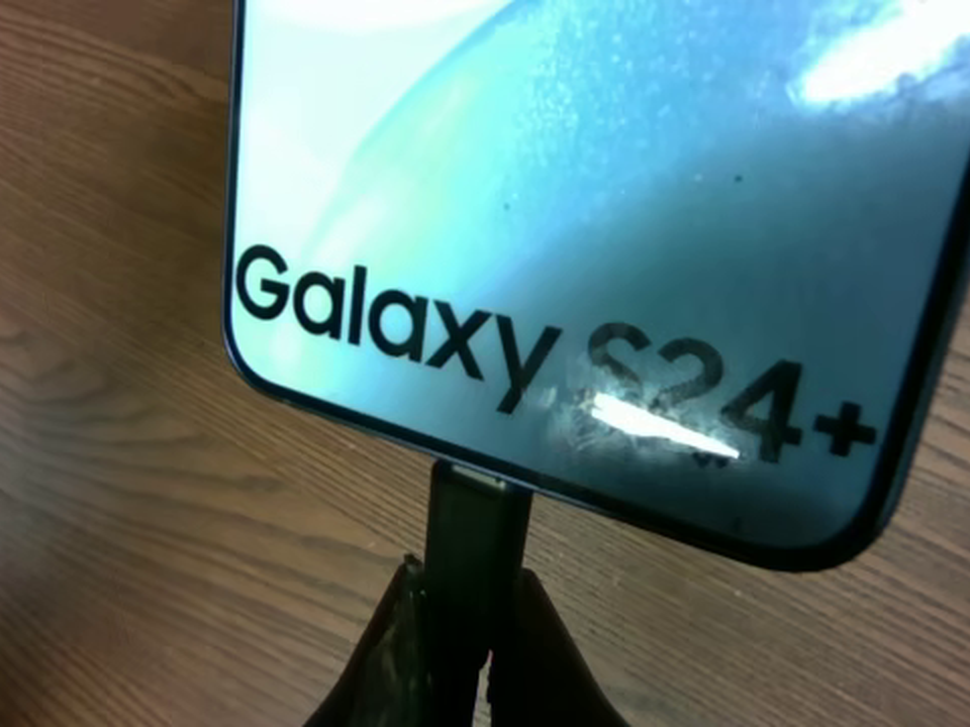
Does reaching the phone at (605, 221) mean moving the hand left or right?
right
